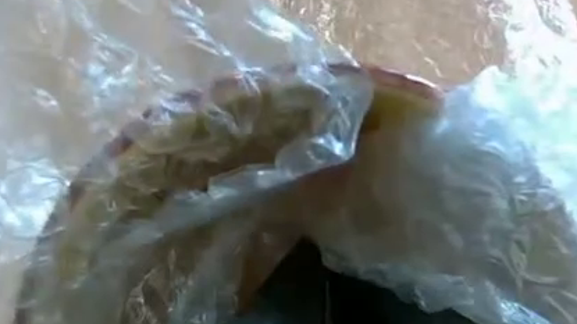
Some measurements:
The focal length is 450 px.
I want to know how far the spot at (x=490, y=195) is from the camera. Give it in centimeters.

8.3 cm

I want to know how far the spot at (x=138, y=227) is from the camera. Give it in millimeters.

102 mm

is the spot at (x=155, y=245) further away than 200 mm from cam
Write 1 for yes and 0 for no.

0

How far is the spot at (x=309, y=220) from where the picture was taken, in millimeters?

98 mm

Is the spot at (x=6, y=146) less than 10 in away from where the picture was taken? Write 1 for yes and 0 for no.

1

